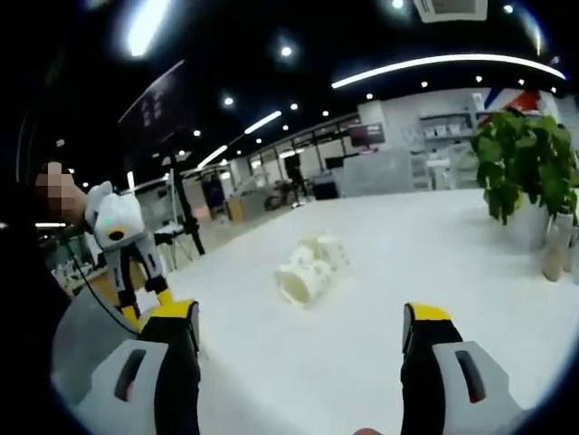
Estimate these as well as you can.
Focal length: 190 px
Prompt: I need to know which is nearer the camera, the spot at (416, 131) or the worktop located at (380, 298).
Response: the worktop located at (380, 298)

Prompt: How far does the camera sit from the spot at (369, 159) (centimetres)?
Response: 106.9 centimetres

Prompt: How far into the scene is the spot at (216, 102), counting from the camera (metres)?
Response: 2.976 metres

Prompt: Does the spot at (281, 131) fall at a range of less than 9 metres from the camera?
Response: yes

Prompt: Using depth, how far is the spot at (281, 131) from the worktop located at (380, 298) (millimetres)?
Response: 6165 millimetres

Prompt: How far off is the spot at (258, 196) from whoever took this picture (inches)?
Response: 223.4 inches

